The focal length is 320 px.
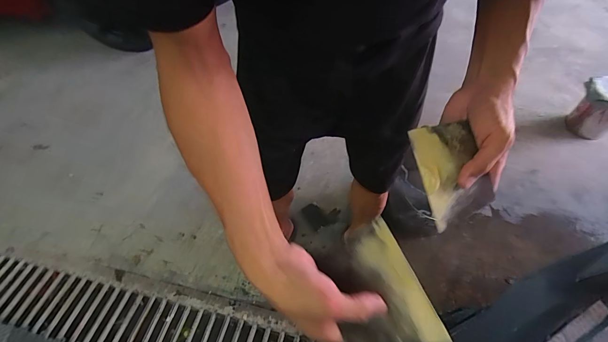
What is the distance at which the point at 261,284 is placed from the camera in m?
0.305

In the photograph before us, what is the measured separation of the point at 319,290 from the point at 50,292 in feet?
4.271

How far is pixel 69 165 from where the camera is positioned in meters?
1.480

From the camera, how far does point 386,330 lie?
0.323 m

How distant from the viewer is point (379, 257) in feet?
1.216

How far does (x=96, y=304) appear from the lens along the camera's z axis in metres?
1.110

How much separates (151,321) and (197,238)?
0.995 feet

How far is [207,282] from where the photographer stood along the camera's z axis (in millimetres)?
1123

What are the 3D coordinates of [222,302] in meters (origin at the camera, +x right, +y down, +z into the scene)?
(-0.279, 0.454, 1.088)

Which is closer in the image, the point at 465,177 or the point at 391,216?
the point at 465,177

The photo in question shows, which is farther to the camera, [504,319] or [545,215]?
[545,215]

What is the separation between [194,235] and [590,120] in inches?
71.93

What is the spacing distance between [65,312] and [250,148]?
3.918 feet

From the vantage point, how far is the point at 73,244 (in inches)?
48.55

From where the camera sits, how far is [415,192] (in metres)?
1.018

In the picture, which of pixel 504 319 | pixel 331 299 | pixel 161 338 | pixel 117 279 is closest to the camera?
pixel 331 299

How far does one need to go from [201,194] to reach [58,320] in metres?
0.631

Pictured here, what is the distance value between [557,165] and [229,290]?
1.515m

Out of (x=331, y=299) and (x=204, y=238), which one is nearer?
(x=331, y=299)

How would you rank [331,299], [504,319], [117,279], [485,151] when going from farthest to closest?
[117,279], [504,319], [485,151], [331,299]

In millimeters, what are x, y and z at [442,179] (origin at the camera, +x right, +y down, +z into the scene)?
(162, 10, 369)

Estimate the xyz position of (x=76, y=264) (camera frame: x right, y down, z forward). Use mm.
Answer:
(-848, 349, 1177)

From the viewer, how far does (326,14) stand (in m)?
0.480
